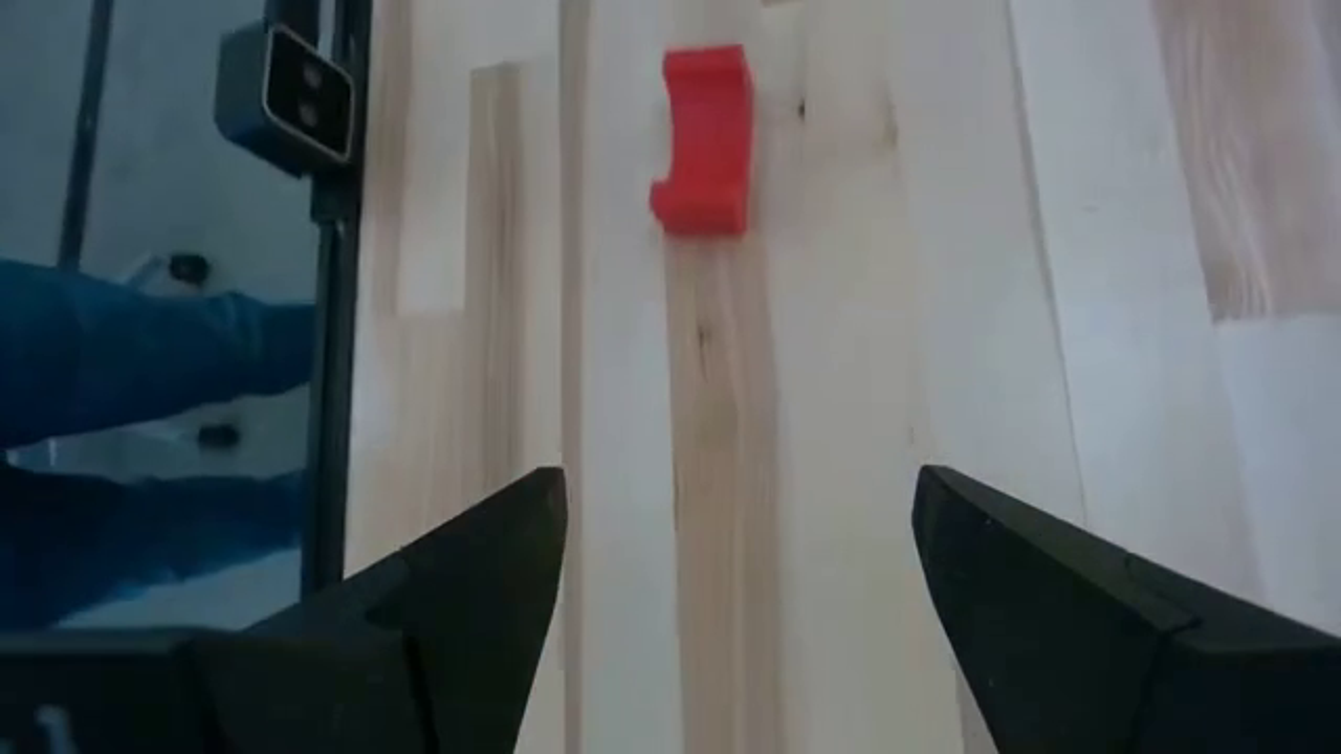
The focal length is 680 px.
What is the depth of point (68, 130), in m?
1.566
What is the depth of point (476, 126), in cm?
29.8
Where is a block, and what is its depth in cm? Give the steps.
Location: (702, 137)
Edges: (697, 237), (709, 46)
Span in the image = √((709 − 697)² + (237 − 46)²) = 191 px
Physical span ≈ 6.7 cm
Distance from the camera = focal length × physical span / span in the image = 680 × 6.7 / 191 = 23.9 cm
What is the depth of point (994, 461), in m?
0.220
